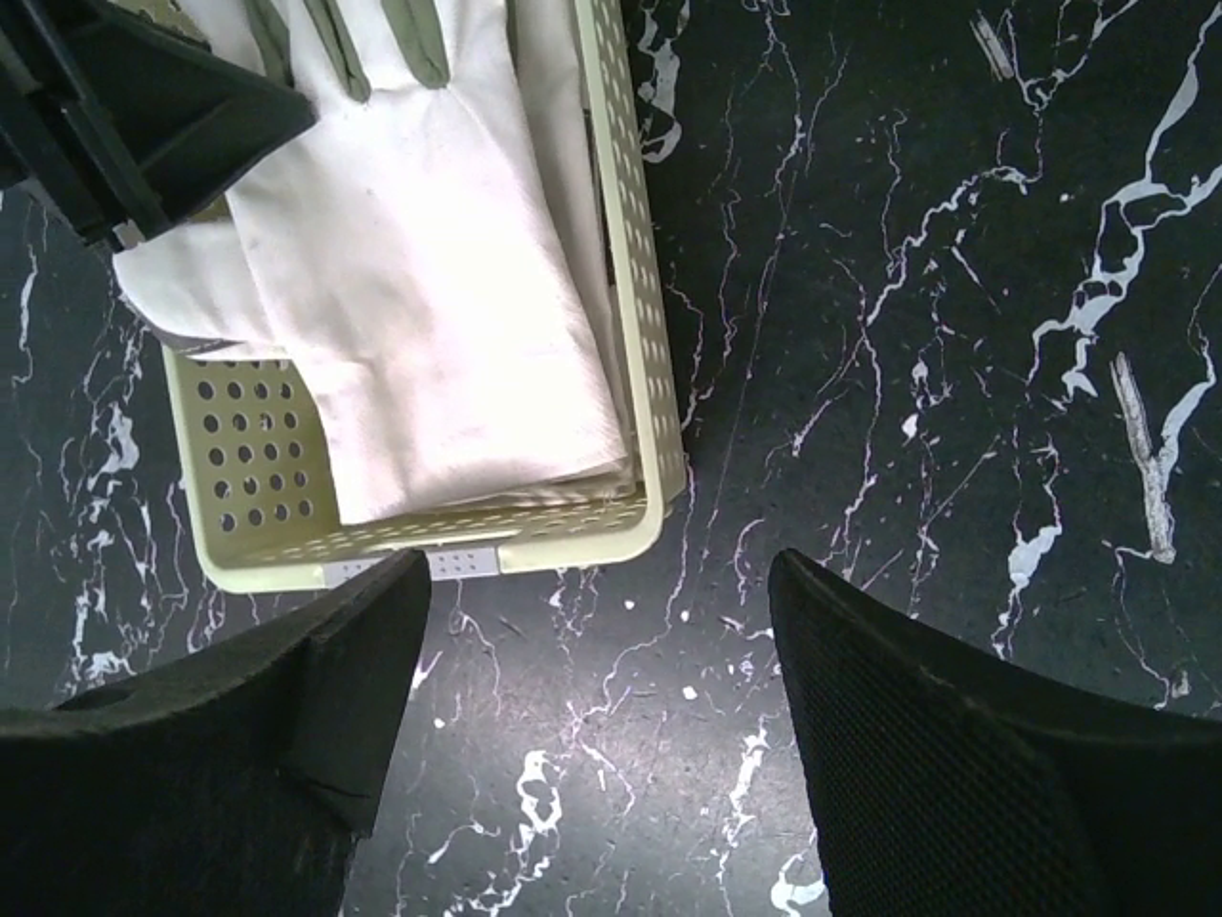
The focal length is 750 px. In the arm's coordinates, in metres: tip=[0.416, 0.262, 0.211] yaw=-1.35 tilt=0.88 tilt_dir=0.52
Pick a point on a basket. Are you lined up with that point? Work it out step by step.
Basket: at (252, 447)
Spot straight below the gripper: (751, 496)
Error right in the picture ≈ -0.223 m
Error up in the picture ≈ 0.021 m
Picture right, in the arm's axes = (cos(yaw), sin(yaw)) = (cos(-1.35), sin(-1.35)) = (0.219, -0.976)
Picture up, in the arm's axes = (-sin(yaw), cos(yaw)) = (0.976, 0.219)
Move = error right × picture right + error up × picture up = -0.223 × (0.219, -0.976) + 0.021 × (0.976, 0.219) = (-0.028, 0.222) m
New position = tip + move = (0.416, 0.262) + (-0.028, 0.222) = (0.388, 0.484) m
Distance to move = √((-0.028)² + 0.222²) = 0.224 m
Lined up (within 0.02 m)? 0.224 ≥ 0.02, so no
